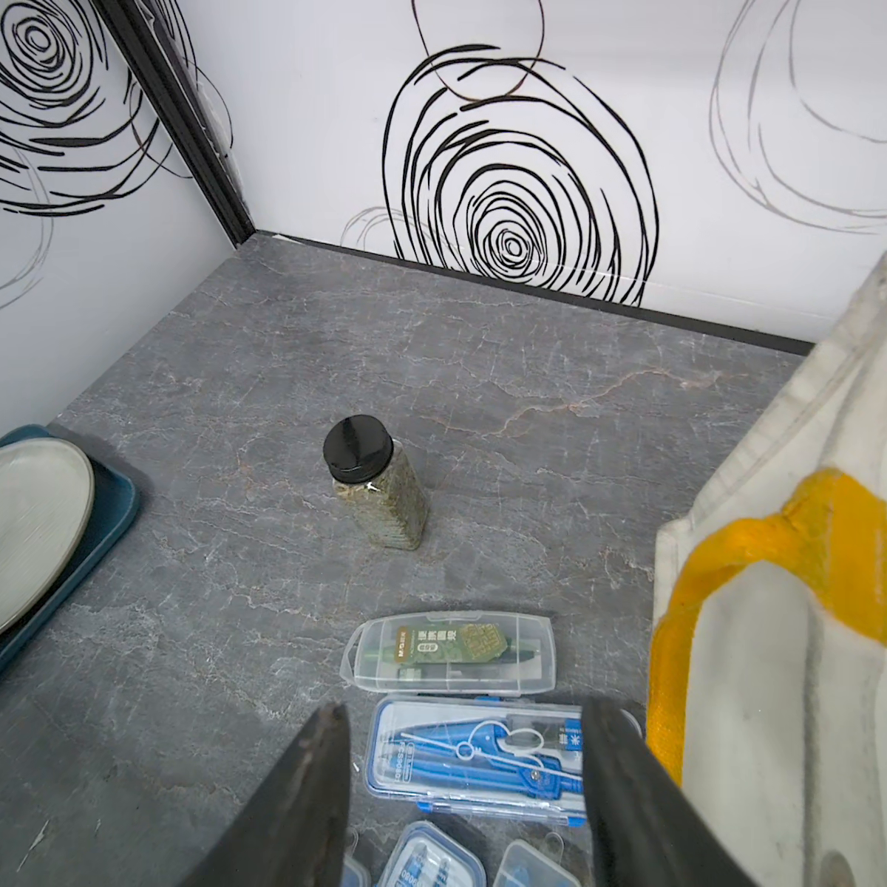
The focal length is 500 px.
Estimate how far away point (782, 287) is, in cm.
42.8
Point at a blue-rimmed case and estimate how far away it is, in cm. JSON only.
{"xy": [463, 755], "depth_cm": 28.5}
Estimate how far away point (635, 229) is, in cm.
46.2
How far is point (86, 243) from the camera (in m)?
0.58
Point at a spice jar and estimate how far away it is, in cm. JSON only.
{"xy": [374, 478], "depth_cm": 30.9}
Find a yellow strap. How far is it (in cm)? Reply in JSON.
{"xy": [828, 537], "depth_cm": 12.9}
